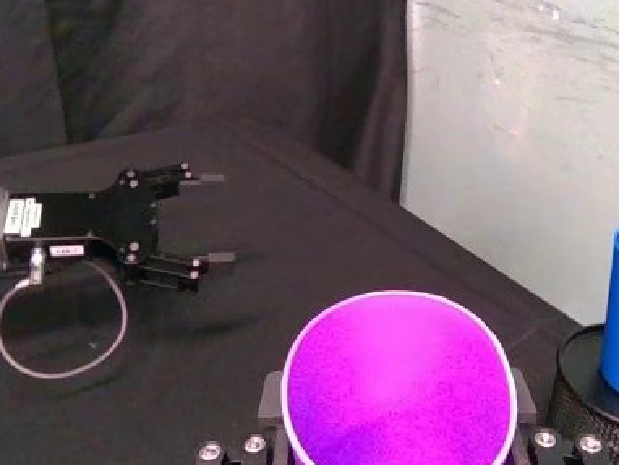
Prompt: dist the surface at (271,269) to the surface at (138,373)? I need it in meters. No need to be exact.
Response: approximately 0.16 meters

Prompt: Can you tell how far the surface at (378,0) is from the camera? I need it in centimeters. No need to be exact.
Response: approximately 97 centimeters

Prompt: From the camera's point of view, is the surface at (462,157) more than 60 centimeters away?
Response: yes

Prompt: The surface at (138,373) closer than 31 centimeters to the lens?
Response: no

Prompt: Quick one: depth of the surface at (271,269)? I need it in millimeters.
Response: approximately 604 millimeters

